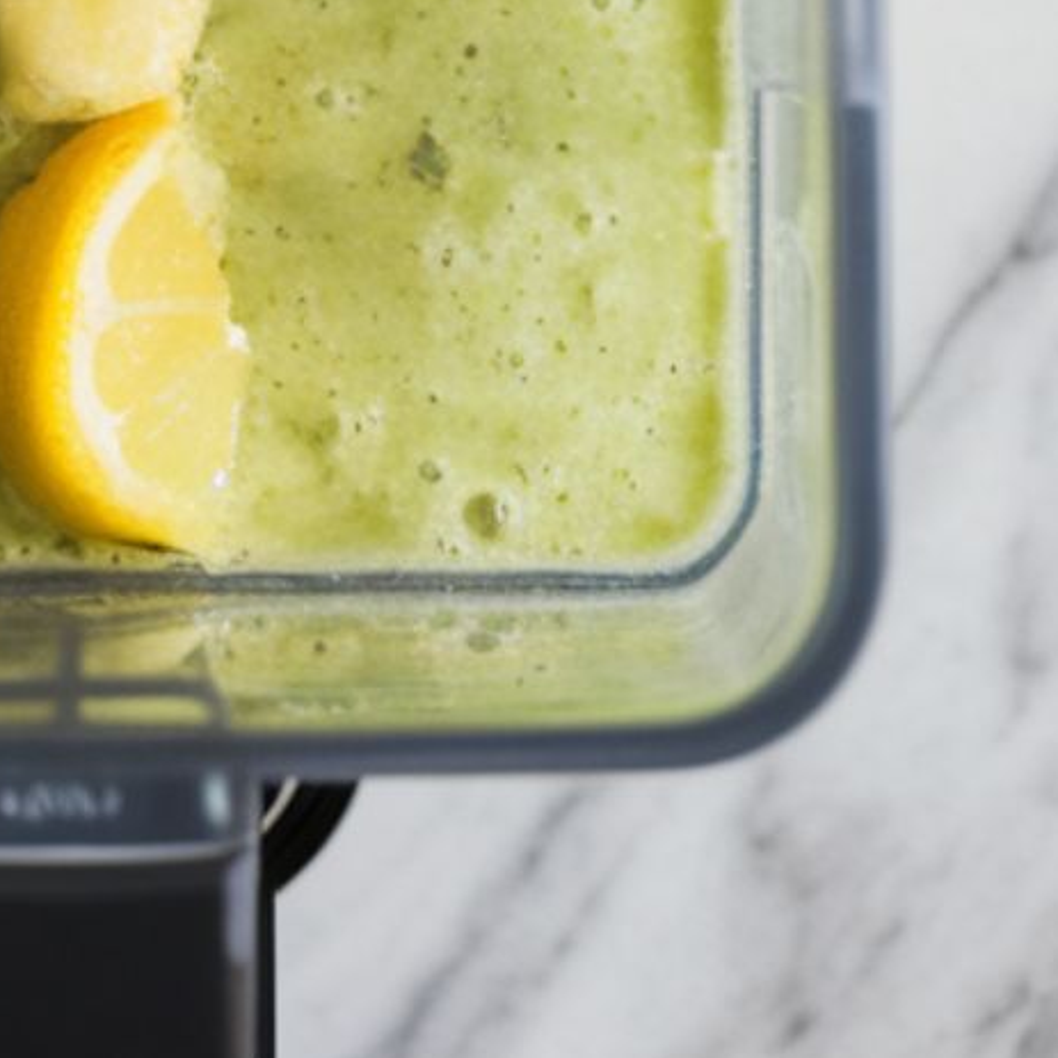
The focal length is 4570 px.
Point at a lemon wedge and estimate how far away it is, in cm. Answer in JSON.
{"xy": [113, 339], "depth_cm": 43.0}
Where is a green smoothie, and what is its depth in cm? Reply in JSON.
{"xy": [339, 42], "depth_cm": 44.3}
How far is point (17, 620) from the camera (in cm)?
44.3
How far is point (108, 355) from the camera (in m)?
0.429
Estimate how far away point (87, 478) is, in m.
0.429
